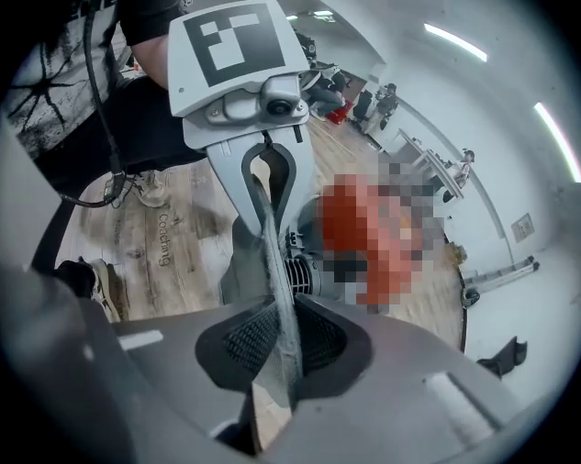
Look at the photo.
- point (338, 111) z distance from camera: 2.23m
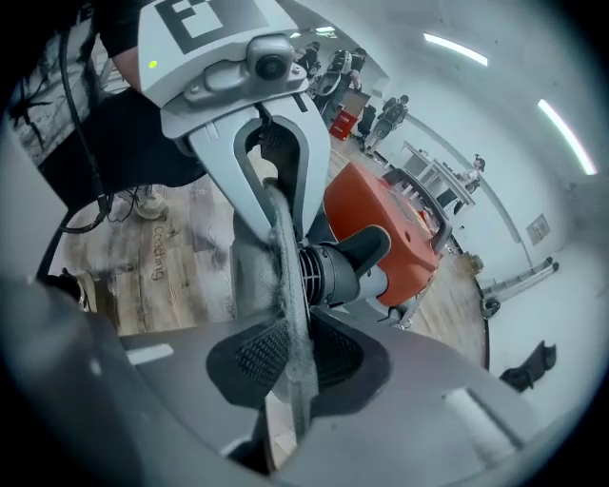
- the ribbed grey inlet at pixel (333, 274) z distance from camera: 0.12m
